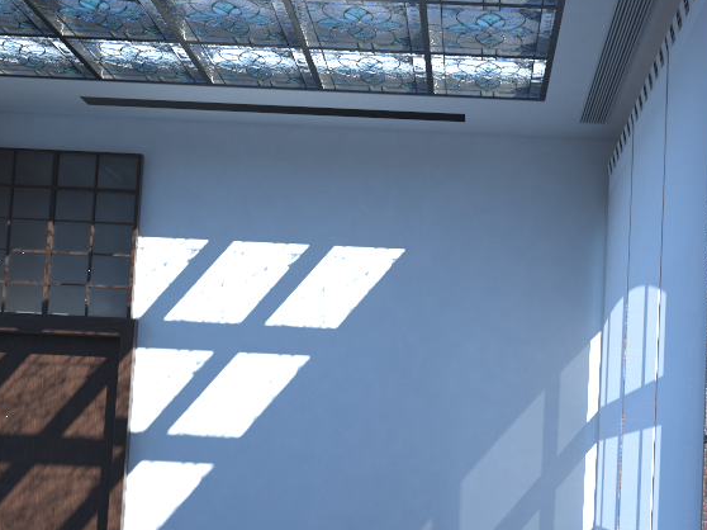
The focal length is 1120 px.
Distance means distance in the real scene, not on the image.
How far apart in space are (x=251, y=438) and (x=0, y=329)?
206 centimetres

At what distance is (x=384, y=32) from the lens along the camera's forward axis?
6.97 m

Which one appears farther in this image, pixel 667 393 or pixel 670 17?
pixel 670 17

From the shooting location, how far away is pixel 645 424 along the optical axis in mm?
5962

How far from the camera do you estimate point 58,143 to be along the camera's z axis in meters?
9.06

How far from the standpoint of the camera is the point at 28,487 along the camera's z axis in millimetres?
8655

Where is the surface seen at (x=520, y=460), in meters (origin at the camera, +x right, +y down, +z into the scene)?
(1.24, 1.46, 8.25)

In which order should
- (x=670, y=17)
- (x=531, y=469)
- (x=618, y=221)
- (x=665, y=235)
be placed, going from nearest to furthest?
1. (x=665, y=235)
2. (x=670, y=17)
3. (x=618, y=221)
4. (x=531, y=469)

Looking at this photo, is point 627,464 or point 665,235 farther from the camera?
point 627,464

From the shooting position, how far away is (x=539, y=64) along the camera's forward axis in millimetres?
7259

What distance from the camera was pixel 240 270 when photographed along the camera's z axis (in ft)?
28.7

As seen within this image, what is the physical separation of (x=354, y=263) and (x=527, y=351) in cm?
149

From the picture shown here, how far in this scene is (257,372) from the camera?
28.1ft

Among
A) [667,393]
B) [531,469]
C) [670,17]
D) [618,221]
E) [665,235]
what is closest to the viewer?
[667,393]

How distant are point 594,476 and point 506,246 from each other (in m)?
1.87

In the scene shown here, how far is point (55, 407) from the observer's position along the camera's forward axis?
28.7ft

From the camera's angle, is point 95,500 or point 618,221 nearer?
point 618,221

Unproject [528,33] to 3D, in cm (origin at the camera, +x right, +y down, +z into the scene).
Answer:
(105, -137, 680)

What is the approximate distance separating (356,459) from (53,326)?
2492 mm

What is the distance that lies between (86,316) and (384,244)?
231 cm

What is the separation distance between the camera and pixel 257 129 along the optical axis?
8928 mm

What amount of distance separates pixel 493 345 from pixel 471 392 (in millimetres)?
392

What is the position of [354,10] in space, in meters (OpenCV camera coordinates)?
(0.01, -1.45, 6.69)
